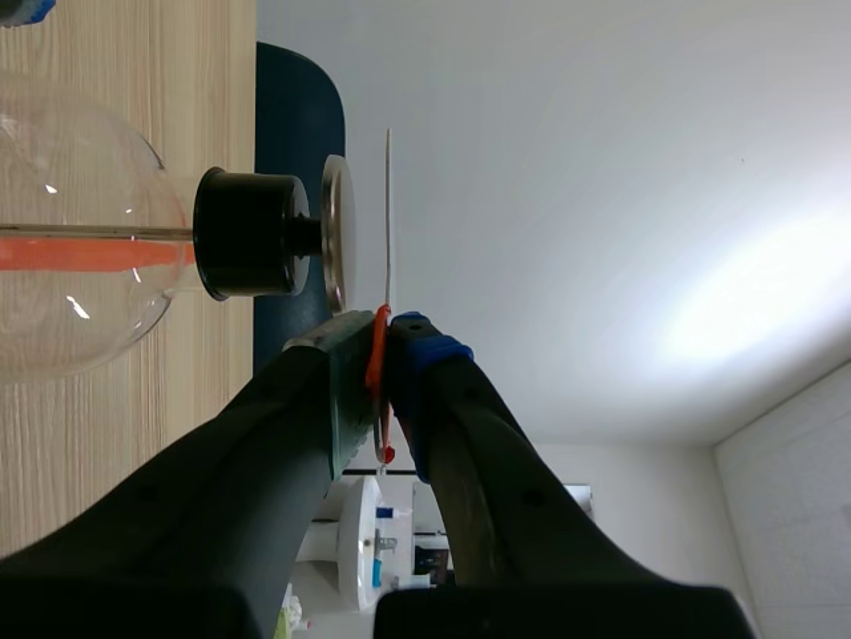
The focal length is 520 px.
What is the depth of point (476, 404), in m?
0.09
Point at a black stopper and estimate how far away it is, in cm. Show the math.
Position in the image: (255, 233)
Edge pixels: (257, 175), (257, 294)
Size in the image = 294 − 175 = 119 px
True size ≈ 3.4 cm
Distance from the camera = focal length × true size ÷ size in the image = 520 × 3.4 ÷ 119 = 14.9 cm
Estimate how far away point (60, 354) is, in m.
0.14
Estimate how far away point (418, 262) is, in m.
1.38
